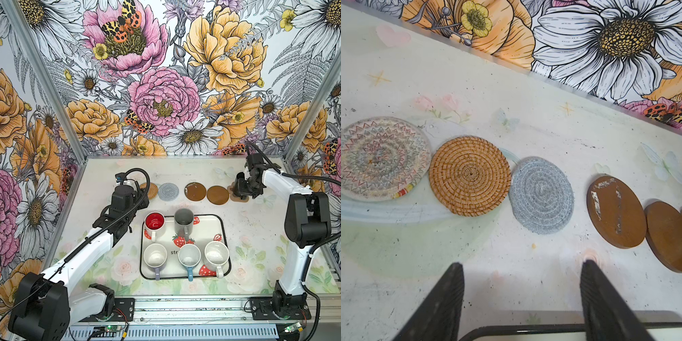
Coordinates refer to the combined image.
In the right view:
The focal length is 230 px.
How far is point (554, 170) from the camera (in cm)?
36.8
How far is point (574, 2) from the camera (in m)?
0.405
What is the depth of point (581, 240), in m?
0.330
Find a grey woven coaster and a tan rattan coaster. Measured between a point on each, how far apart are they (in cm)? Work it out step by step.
Grey woven coaster: pixel (541, 194), depth ~ 33.4 cm
Tan rattan coaster: pixel (469, 174), depth ~ 30.7 cm
Gap in the image plane ~ 10.2 cm
Depth gap = 33.4 - 30.7 = 2.7 cm
Straight-line distance = sqrt(gap in the image plane**2 + depth gap**2) = sqrt(10.2**2 + 2.7**2) = 10.6 cm
